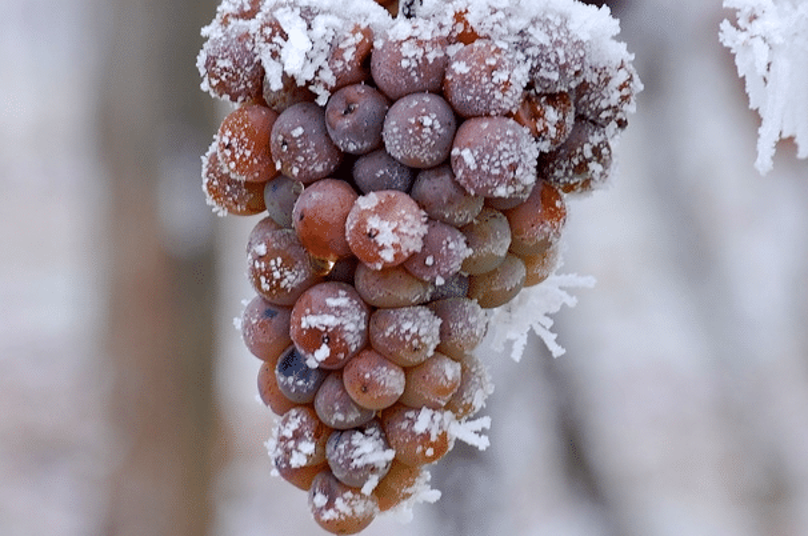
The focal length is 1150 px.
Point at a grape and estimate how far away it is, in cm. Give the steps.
Position in the image: (484, 80)
Endpoints: (443, 87), (527, 72)
Size in pixels = sqrt((527 - 443)^2 + (87 - 72)^2) = 85 px
Actual size ≈ 1.3 cm
Distance = focal length * actual size / size in pixels = 1150 * 1.3 / 85 = 17.6 cm
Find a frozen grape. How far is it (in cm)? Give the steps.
Position in the image: (330, 324)
Endpoints: (322, 366), (336, 282)
Size in pixels = sqrt((336 - 322)^2 + (366 - 282)^2) = 85 px
Actual size ≈ 1.4 cm
Distance = focal length * actual size / size in pixels = 1150 * 1.4 / 85 = 18.9 cm
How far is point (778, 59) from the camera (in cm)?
21.2
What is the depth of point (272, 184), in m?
0.196
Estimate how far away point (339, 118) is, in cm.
18.2
